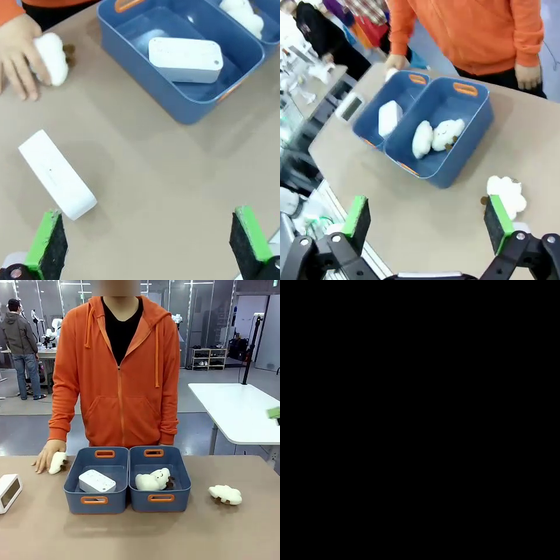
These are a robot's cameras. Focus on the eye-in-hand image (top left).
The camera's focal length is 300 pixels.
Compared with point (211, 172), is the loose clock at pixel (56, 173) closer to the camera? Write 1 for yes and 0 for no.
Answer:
1
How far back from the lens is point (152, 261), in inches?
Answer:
17.3in
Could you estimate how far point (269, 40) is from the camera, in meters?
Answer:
0.626m
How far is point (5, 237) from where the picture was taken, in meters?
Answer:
0.435m
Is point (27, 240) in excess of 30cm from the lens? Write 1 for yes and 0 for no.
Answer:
1
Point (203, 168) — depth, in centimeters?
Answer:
50.5cm
